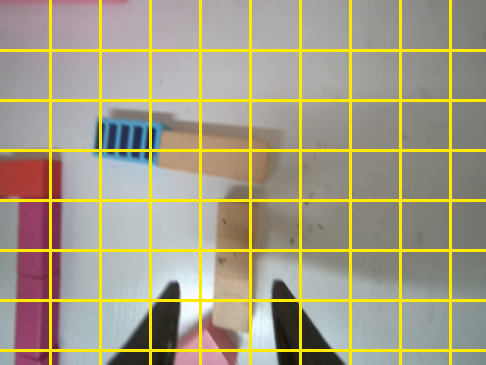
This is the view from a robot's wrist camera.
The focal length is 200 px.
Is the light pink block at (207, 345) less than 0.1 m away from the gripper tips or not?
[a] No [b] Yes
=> [b] Yes
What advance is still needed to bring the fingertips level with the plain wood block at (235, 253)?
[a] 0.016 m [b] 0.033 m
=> [b] 0.033 m
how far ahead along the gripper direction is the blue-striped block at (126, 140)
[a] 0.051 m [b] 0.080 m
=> [b] 0.080 m
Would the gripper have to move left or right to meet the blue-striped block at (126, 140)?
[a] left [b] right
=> [a] left
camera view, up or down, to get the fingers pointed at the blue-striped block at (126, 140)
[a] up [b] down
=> [a] up
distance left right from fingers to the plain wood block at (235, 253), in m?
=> Right 0.008 m
